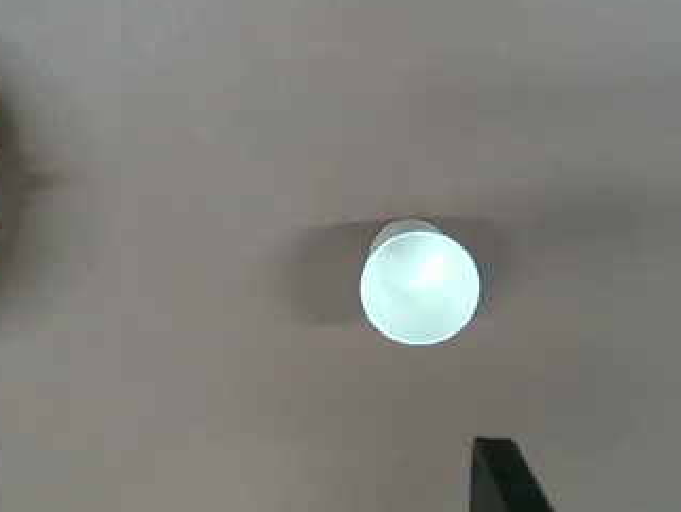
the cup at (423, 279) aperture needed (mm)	76
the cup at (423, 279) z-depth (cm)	53
